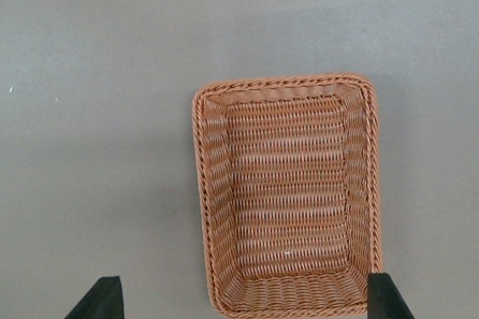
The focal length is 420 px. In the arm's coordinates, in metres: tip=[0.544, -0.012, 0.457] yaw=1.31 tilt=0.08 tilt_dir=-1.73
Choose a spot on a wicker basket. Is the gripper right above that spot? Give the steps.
Wicker basket: pixel (286, 145)
Where the gripper would land: (288, 133)
Gap right in the picture ≈ -0.003 m
Gap up in the picture ≈ -0.016 m
Picture right, in the arm's axes = (cos(yaw), sin(yaw)) = (cos(1.31), sin(1.31)) = (0.258, 0.966)
Picture up, in the arm's axes = (-sin(yaw), cos(yaw)) = (-0.966, 0.258)
Move = gap right × picture right + gap up × picture up = -0.003 × (0.258, 0.966) + (-0.016) × (-0.966, 0.258) = (0.015, -0.007) m
New position = tip + move = (0.544, -0.012) + (0.015, -0.007) = (0.559, -0.019) m
Length of the move = √(0.015² + (-0.007)²) = 0.017 m
Lined up (within 0.02 m)? 0.017 < 0.02, so yes
